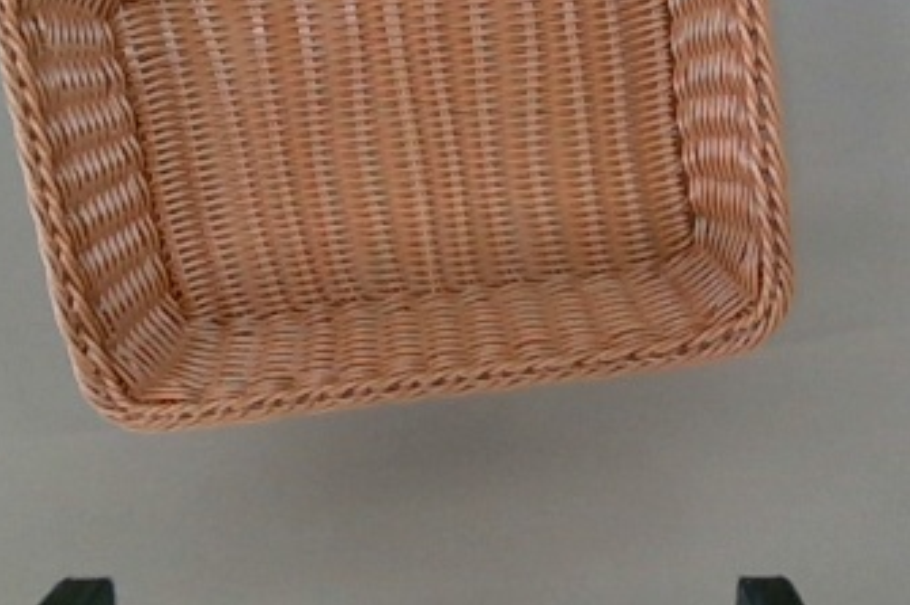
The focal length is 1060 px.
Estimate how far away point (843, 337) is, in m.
0.556
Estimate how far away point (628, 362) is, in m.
0.492
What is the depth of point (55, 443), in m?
0.563
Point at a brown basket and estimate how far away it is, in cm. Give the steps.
Pixel: (20, 88)
Edge pixels: (24, 180), (776, 80)
Size in the image = sqrt((776 - 24)**2 + (180 - 80)**2) = 759 px
Physical size ~ 34.1 cm
Depth = focal length * physical size / size in the image = 1060 * 34.1 / 759 = 47.6 cm
